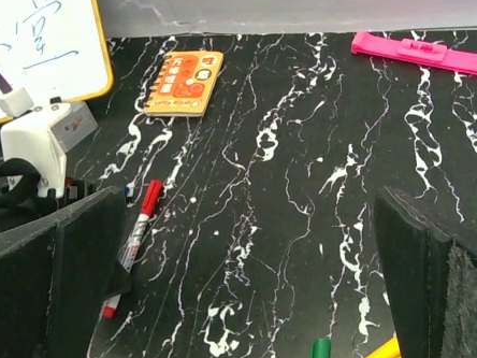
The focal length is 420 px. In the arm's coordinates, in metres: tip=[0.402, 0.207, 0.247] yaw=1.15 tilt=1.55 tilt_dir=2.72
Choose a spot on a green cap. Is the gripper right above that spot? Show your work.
Green cap: pixel (321, 345)
Going straight down, the gripper lands at: (328, 346)
Error right in the image ≈ -0.005 m
Error up in the image ≈ 0.001 m
Image right, in the arm's axes = (cos(yaw), sin(yaw)) = (cos(1.15), sin(1.15)) = (0.408, 0.913)
Image up, in the arm's axes = (-sin(yaw), cos(yaw)) = (-0.913, 0.408)
Move = error right · image right + error up · image up = -0.005 · (0.408, 0.913) + 0.001 · (-0.913, 0.408) = (-0.003, -0.004) m
Target = tip + move = (0.402, 0.207) + (-0.003, -0.004) = (0.399, 0.203) m
Distance to move = √((-0.003)² + (-0.004)²) = 0.005 m
Lined up (within 0.02 m)? 0.005 < 0.02, so yes
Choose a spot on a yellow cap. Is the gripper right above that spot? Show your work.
Yellow cap: pixel (386, 356)
Going straight down, the gripper lands at: (328, 346)
Error right in the image ≈ 0.041 m
Error up in the image ≈ -0.009 m
Image right, in the arm's axes = (cos(yaw), sin(yaw)) = (cos(1.15), sin(1.15)) = (0.408, 0.913)
Image up, in the arm's axes = (-sin(yaw), cos(yaw)) = (-0.913, 0.408)
Move = error right · image right + error up · image up = 0.041 · (0.408, 0.913) + (-0.009) · (-0.913, 0.408) = (0.025, 0.034) m
Target = tip + move = (0.402, 0.207) + (0.025, 0.034) = (0.427, 0.241) m
Distance to move = √(0.025² + 0.034²) = 0.042 m
Lined up (within 0.02 m)? 0.042 ≥ 0.02, so no
